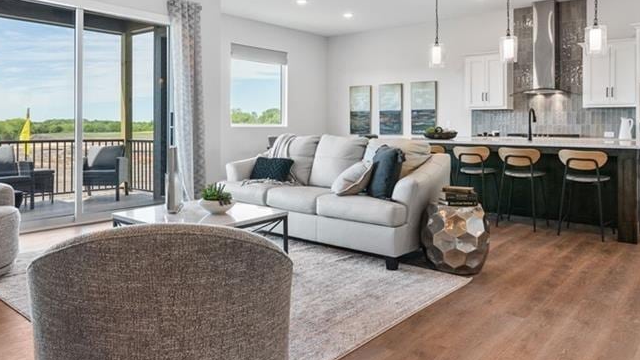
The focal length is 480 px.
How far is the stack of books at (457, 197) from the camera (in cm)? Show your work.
Edge pixels: (439, 199), (479, 202)
Physical span ≈ 29.8 cm
Apparent span = sqrt((479 - 439)^2 + (202 - 199)^2) = 40 px
Distance = focal length * physical span / apparent span = 480 * 29.8 / 40 = 357.6 cm
